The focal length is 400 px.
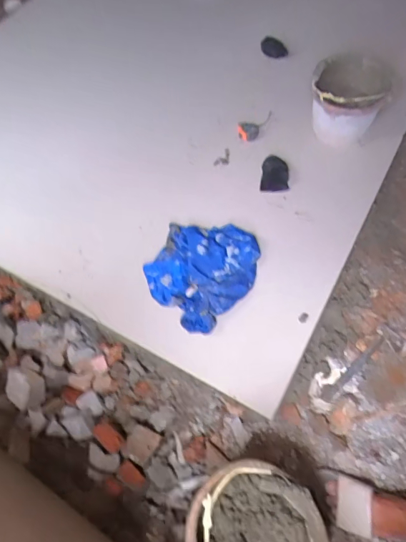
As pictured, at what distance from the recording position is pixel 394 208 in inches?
49.52

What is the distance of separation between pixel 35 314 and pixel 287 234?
821 mm

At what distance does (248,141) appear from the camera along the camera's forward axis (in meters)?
1.436

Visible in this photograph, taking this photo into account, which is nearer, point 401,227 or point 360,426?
point 360,426

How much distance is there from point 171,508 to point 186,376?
0.311 metres

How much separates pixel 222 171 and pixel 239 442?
90.3cm

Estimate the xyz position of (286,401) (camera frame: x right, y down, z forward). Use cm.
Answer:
(22.3, 34.6, 107.3)

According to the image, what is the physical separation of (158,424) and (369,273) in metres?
0.739

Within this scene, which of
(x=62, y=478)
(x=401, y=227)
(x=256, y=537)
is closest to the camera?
(x=256, y=537)

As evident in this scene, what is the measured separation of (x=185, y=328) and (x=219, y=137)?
0.639 metres

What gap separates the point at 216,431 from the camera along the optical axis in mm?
1066

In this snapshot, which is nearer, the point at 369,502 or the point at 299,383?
the point at 369,502

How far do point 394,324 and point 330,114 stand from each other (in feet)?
2.186

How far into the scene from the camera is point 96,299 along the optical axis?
1.176 metres

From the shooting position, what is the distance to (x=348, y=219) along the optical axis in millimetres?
1384

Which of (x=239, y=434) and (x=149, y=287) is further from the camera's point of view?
(x=149, y=287)

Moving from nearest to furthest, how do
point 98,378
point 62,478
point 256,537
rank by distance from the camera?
1. point 256,537
2. point 62,478
3. point 98,378

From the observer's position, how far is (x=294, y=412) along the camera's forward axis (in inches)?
42.07

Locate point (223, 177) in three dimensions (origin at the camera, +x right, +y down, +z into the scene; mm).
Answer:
(75, -343, 1486)

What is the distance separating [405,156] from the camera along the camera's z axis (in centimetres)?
134.8

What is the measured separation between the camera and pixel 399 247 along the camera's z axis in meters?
1.206

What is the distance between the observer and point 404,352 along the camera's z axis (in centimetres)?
110.0

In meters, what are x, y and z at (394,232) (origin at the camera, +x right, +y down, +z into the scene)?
(0.596, -0.121, 1.255)
